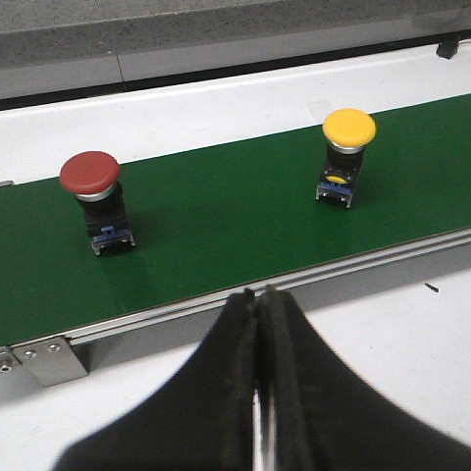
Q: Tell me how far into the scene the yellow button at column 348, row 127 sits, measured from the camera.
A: 33.6 centimetres, roughly.
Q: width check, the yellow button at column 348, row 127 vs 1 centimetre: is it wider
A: yes
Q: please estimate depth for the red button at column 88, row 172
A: 31.4 centimetres, roughly.
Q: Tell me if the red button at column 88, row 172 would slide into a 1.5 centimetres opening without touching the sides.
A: no
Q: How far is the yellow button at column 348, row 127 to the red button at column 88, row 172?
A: The distance is about 17.8 centimetres.
